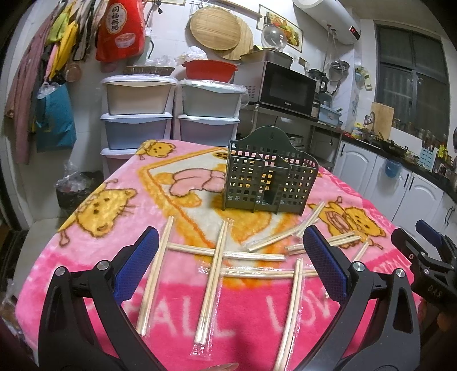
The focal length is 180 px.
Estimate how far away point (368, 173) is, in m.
1.29
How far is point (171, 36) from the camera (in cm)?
77.7
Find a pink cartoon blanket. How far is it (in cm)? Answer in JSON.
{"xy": [175, 178], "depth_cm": 42.7}
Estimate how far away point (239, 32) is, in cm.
92.6
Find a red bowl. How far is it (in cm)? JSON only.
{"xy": [197, 68], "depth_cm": 73.8}
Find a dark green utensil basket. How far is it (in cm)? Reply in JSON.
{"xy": [270, 175], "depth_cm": 33.7}
